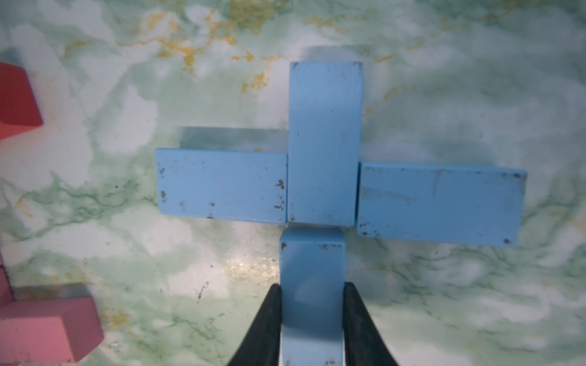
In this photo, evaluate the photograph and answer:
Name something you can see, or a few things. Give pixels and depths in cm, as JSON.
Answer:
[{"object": "blue crossbar blocks", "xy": [222, 185], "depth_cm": 9.1}, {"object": "light blue block", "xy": [312, 262], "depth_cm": 8.6}, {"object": "blue stem block", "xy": [325, 142], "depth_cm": 8.3}]

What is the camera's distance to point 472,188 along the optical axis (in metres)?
0.08

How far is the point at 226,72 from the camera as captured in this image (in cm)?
9.9

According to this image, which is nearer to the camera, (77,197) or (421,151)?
(421,151)

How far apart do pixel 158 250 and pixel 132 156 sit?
0.05m

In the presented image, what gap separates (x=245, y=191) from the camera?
0.09 meters

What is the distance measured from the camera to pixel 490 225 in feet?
0.26

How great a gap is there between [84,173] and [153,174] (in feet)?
0.14

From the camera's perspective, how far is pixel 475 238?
0.266 ft

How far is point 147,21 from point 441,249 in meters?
0.18

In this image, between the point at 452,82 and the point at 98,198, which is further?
the point at 98,198

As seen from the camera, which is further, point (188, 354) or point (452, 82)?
point (188, 354)

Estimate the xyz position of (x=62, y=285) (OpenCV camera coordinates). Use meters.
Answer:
(-0.150, 0.061, 0.127)

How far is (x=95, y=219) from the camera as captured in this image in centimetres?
11.8

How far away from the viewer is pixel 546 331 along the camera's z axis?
0.10 m

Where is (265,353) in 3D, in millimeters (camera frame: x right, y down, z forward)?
(-13, 52, 66)

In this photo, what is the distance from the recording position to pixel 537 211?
91 millimetres

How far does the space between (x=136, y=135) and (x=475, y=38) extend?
0.17 m
